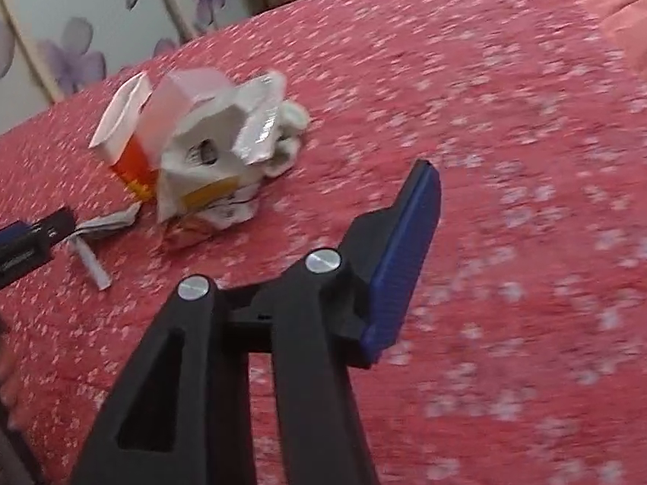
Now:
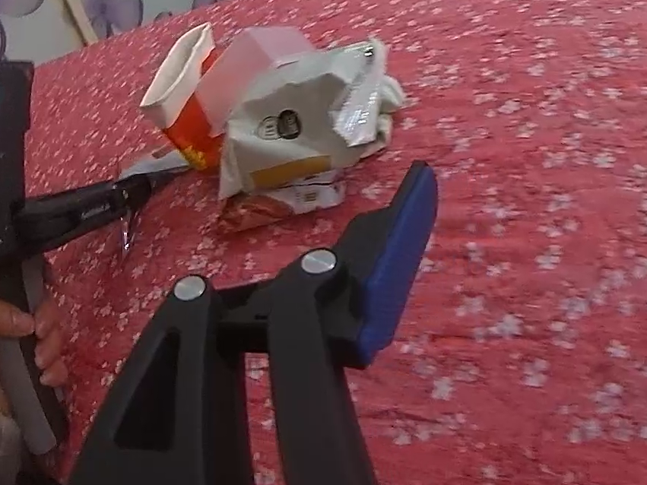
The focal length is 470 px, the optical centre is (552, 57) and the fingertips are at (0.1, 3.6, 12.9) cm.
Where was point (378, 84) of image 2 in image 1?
[275, 110]
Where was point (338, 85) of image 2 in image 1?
[242, 114]
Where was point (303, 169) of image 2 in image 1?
[220, 190]
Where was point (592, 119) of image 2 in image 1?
[468, 124]
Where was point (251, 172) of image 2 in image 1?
[181, 197]
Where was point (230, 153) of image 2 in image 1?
[164, 182]
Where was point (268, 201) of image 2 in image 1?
[197, 220]
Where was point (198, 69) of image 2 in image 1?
[136, 112]
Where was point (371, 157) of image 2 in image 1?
[282, 176]
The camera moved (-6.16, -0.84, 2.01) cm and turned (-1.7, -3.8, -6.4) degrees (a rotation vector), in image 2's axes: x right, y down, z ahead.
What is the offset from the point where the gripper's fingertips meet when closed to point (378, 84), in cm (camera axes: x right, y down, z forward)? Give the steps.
Match in image 1: (275, 110)
Lens distortion: too large to triangulate
Depth ≈ 24.1 cm
Right of the camera ≈ -9.4 cm
Down from the camera ≈ 1.4 cm
From the fingertips = (right, down, depth) − fingertips = (-9.4, 1.4, 24.1) − (0.1, 3.6, 12.9) = (-9.5, -2.2, 11.2) cm
Between the fingers? no
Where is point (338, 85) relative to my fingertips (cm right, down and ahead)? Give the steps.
Match in image 1: (242, 114)
Lens distortion: too large to triangulate
Depth ≈ 23.0 cm
Right of the camera ≈ -11.3 cm
Down from the camera ≈ 1.5 cm
From the fingertips = (right, down, depth) − fingertips = (-11.3, 1.5, 23.0) − (0.1, 3.6, 12.9) = (-11.4, -2.1, 10.1) cm
Between the fingers? no
